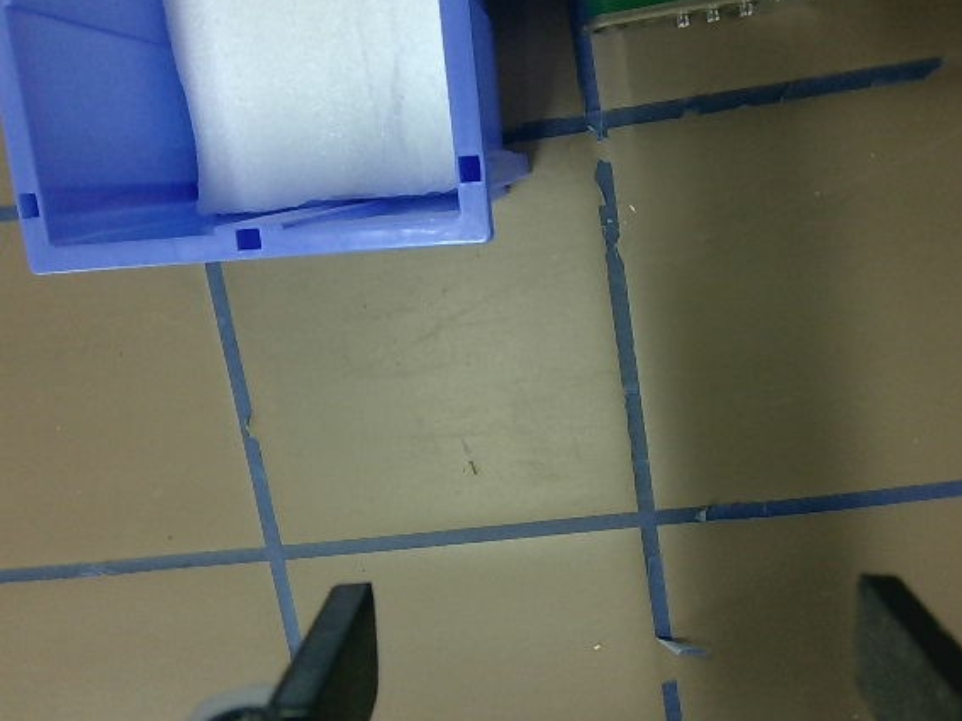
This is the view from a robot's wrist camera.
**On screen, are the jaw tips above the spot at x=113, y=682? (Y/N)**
Y

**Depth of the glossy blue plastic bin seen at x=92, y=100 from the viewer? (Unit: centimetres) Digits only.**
35.7

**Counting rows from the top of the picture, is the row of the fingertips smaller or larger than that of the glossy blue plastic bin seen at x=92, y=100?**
larger

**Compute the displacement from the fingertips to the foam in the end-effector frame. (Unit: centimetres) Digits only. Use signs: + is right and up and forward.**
[-13.9, 18.2, 26.1]

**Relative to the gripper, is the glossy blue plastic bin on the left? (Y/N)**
Y

